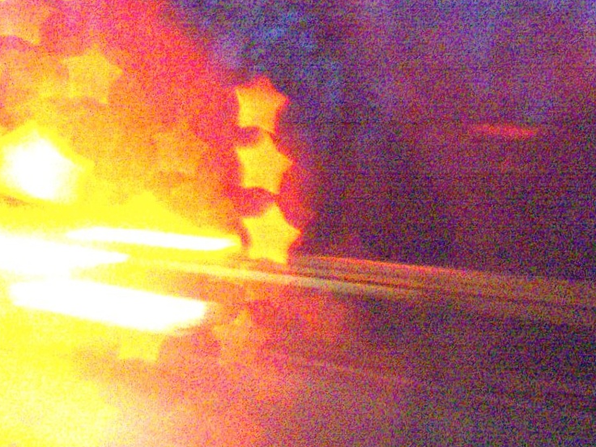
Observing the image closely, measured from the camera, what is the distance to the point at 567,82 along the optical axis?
3872cm

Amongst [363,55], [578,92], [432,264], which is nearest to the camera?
[432,264]

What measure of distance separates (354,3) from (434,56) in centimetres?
587

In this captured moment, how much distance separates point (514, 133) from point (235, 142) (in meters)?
17.4

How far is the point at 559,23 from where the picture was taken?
1711 inches

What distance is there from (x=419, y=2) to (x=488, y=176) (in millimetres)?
12172

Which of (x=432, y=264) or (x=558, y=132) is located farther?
(x=558, y=132)

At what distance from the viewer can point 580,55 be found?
41.0 meters

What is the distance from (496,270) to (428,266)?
0.61 meters

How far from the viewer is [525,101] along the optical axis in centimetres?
4148

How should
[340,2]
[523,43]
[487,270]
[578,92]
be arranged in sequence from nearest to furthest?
[487,270] → [578,92] → [523,43] → [340,2]

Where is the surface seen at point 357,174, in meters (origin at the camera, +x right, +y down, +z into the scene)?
(3.89, -3.09, 52.28)

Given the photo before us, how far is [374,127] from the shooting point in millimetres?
47709

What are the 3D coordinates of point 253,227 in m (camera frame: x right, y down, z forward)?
(-0.27, 0.02, 5.04)

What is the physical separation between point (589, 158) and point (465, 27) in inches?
394

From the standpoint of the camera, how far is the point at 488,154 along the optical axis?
151 feet

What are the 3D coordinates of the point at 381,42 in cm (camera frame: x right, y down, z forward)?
(481, -1003, 4547)

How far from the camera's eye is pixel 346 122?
52518 mm

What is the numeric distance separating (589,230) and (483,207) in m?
16.9

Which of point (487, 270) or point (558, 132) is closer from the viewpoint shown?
point (487, 270)

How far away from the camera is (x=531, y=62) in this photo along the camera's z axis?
135 feet

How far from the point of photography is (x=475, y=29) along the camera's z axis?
43.7 metres

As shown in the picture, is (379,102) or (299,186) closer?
(299,186)
